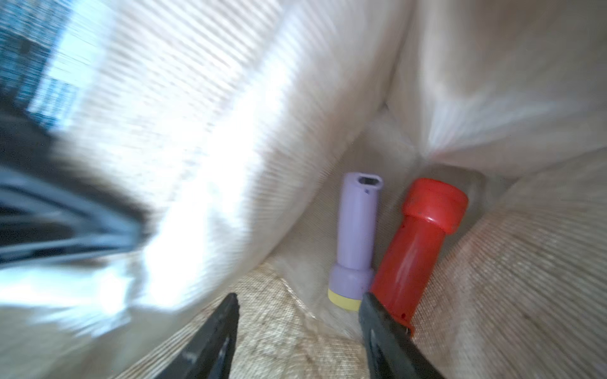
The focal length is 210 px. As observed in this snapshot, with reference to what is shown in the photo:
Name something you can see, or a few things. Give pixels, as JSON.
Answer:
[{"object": "lilac flashlight", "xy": [358, 236]}, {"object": "red flashlight", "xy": [418, 245]}]

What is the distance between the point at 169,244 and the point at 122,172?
0.110 ft

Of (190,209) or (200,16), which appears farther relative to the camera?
(190,209)

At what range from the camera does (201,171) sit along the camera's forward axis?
0.279 ft

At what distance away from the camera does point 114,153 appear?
72 millimetres

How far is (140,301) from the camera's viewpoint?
3.65 inches

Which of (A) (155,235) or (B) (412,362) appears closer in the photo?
(B) (412,362)

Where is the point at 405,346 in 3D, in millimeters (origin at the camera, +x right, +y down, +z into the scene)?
(33, 45, 65)

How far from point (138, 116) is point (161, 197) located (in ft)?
0.09

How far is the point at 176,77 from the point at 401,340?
10.8 centimetres

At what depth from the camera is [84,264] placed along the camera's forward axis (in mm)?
81

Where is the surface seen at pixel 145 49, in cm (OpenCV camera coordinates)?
(-4.8, -4.0, 6.6)

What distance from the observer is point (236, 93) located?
0.08 m

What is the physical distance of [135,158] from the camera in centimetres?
7.5

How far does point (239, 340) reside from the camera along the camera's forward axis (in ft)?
0.56

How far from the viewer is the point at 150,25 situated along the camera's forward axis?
2.52 inches

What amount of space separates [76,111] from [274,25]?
0.07 m
